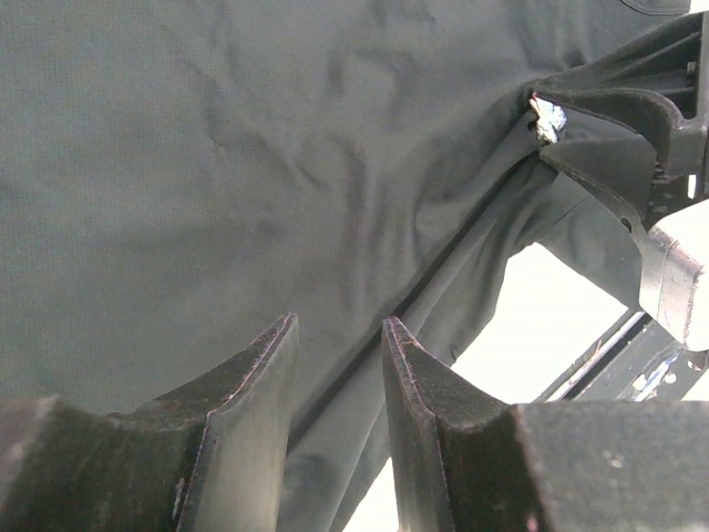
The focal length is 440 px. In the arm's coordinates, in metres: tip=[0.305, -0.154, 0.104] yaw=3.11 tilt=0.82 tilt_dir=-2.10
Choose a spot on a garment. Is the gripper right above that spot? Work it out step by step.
Garment: at (223, 166)
Where the gripper would land: (269, 281)
Gap right in the image ~ -0.021 m
Gap up in the image ~ 0.057 m
Image right, in the arm's axes = (cos(yaw), sin(yaw)) = (cos(3.11), sin(3.11)) = (-1.000, 0.032)
Image up, in the arm's axes = (-sin(yaw), cos(yaw)) = (-0.032, -1.000)
Move = gap right * image right + gap up * image up = -0.021 * (-1.000, 0.032) + 0.057 * (-0.032, -1.000) = (0.019, -0.058) m
New position = tip + move = (0.305, -0.154) + (0.019, -0.058) = (0.324, -0.212) m
Length of the move = sqrt(0.019**2 + (-0.058)**2) = 0.061 m
Lined up (within 0.02 m)? 0.061 >= 0.02, so no
